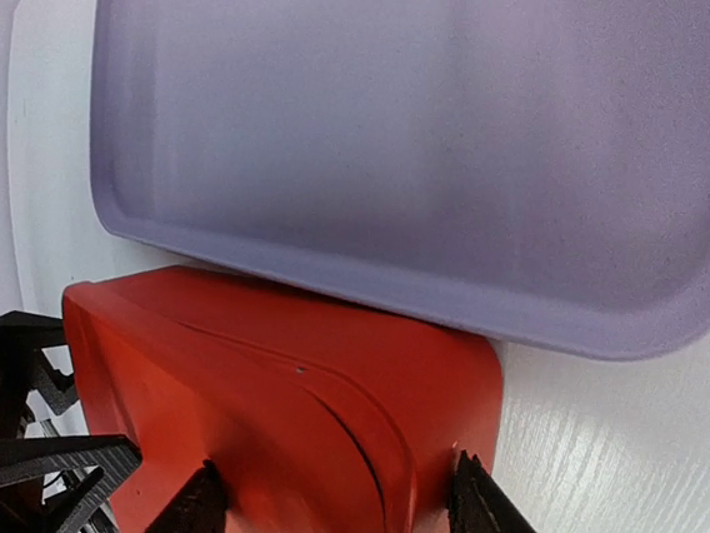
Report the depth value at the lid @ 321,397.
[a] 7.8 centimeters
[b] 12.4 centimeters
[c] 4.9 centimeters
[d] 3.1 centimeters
a
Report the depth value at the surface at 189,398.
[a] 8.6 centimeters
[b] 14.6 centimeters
a
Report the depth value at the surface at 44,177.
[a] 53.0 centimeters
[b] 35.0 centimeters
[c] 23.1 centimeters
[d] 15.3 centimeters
b
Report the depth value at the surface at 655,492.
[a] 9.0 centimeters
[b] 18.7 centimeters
a
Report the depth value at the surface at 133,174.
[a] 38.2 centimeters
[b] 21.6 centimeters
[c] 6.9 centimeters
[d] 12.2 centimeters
b
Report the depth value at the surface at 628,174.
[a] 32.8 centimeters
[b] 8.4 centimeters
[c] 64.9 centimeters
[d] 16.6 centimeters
b
